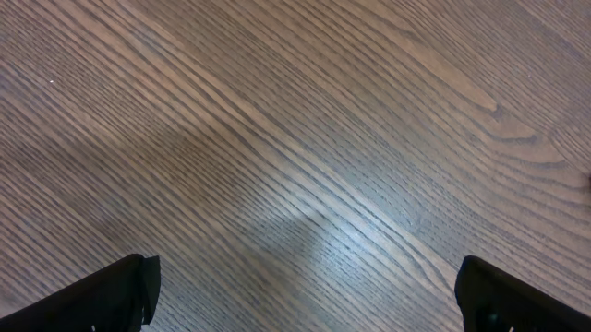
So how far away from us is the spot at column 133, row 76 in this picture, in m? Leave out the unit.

0.182

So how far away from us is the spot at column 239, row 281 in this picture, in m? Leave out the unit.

0.174

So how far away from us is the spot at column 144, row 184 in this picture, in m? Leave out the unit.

0.173

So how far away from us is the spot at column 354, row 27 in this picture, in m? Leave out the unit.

0.213

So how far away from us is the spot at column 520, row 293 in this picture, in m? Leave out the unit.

0.067

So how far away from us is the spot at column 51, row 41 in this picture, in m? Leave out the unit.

0.177

